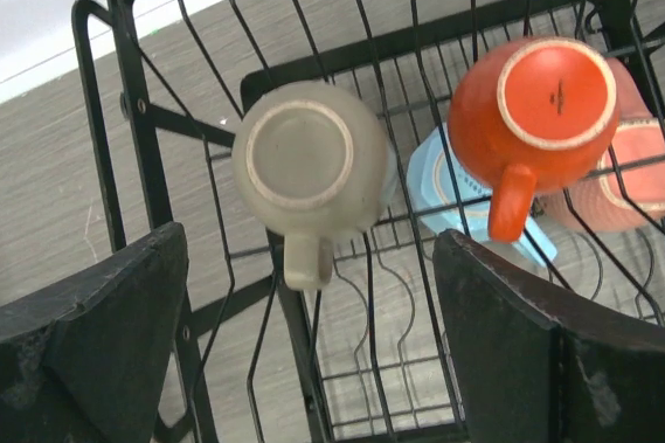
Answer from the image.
Q1. Would the camera flash's light be stronger by the time it reached the cream mug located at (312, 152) than at the light blue cup located at (429, 181)?
A1. yes

Q2. Sorting detections by x ascending, would the bright orange cup located at (533, 110) come after or before an object sitting exactly at the image centre?
A2. after

Q3. If the camera were centred on the light blue cup located at (429, 181) and should pan to centre the cream mug, which pan direction would be an error, left or right?
A3. right

Q4. Wedging a spacer between the cream mug and the light blue cup located at (429, 181), should it be placed just left or right of the light blue cup located at (429, 181) in the image?
A4. left

